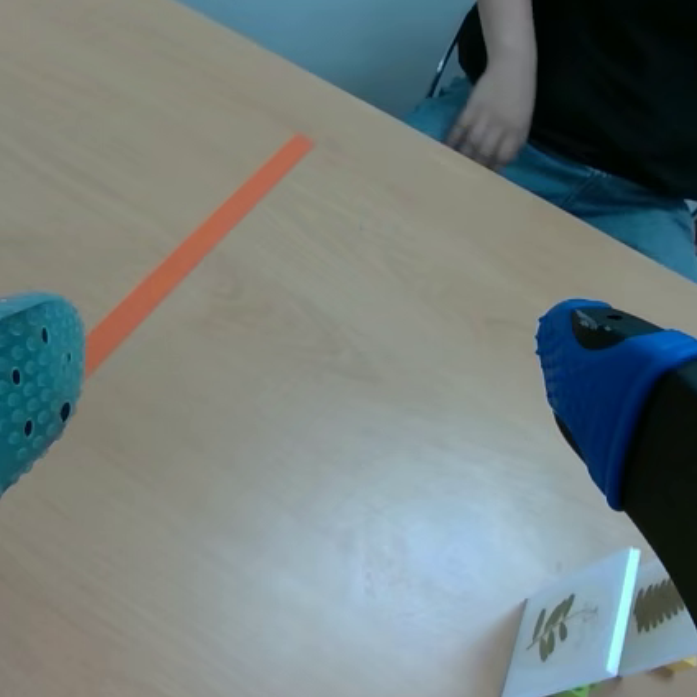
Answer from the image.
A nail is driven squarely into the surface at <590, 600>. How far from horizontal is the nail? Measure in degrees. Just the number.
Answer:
4
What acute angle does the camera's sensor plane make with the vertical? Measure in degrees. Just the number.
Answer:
53
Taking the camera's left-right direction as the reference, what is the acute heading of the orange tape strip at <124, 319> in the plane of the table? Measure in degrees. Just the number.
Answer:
64
